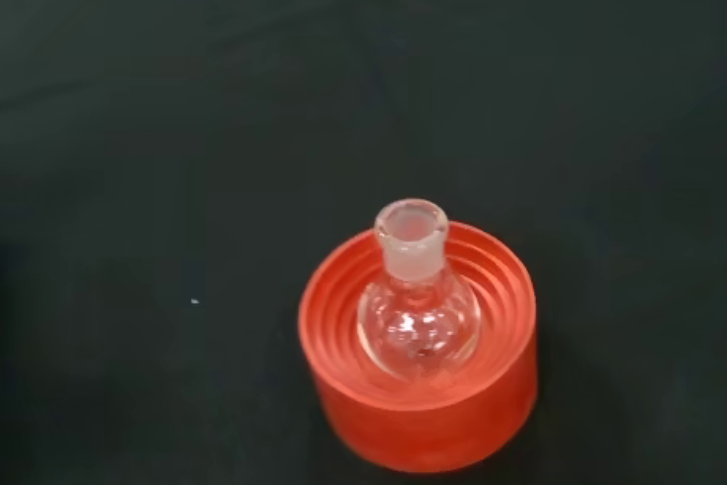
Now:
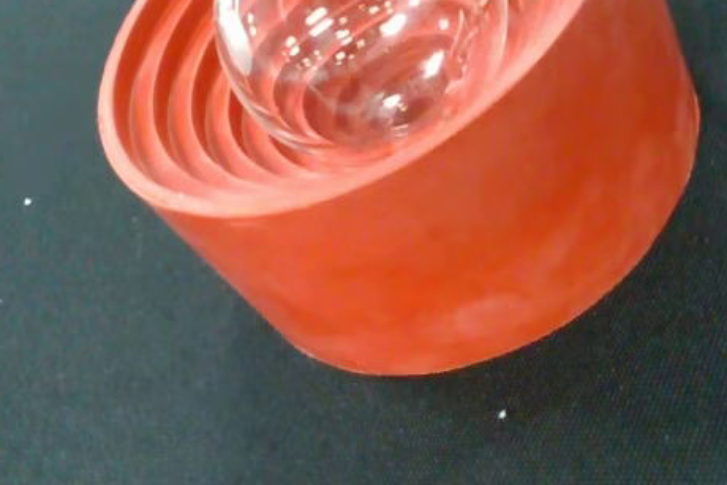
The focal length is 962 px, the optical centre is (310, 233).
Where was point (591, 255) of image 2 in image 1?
[480, 447]
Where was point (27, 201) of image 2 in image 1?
[196, 301]
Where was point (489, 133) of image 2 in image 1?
[462, 407]
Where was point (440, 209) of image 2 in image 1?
[436, 424]
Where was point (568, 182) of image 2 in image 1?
[481, 423]
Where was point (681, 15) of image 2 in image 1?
[544, 343]
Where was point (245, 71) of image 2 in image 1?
[367, 330]
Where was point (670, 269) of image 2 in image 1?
[507, 458]
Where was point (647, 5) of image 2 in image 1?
[527, 364]
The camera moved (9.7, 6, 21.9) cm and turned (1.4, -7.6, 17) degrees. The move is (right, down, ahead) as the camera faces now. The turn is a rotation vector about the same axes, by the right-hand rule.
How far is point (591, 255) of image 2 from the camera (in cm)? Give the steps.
Same point in image 1: (480, 447)
Lens distortion: small
Without the rotation = (480, 447) rotated by (-1.4, 7.6, -17) degrees = (677, 399)
Parallax in y = 399 − 255 = 144 px
Pixels from centre = 399 − 233 = 166 px
Depth = (focal length × move down − pixels from centre × move ahead) ÷ parallax = (962 × 6 − 166 × 21.9) ÷ 144 = (5772 − 3635.4) ÷ 144 = 2136.6 ÷ 144 = 14.8 cm
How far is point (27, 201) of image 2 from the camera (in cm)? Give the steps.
Same point in image 1: (196, 301)
Lens distortion: small
Without the rotation = (196, 301) rotated by (-1.4, 7.6, -17) degrees = (350, 335)
Parallax in x = 350 − 27 = 323 px
Pixels from centre = 350 − 310 = 40 px
Depth = (focal length × move right − pixels from centre × move ahead) ÷ parallax = (962 × 9.7 − 40 × 21.9) ÷ 323 = (9331.4 − 876) ÷ 323 = 8455.4 ÷ 323 = 26.2 cm
